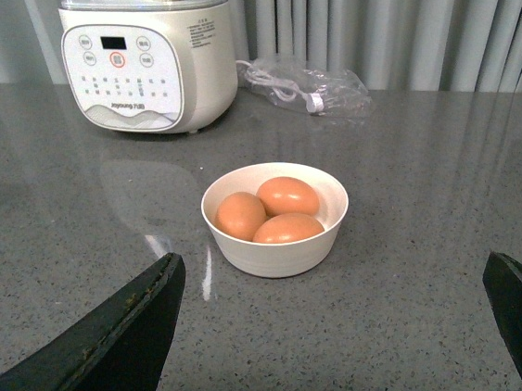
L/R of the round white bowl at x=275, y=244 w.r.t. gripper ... left
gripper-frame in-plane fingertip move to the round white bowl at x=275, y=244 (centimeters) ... left 2; down 10
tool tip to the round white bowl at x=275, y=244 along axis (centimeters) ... 12
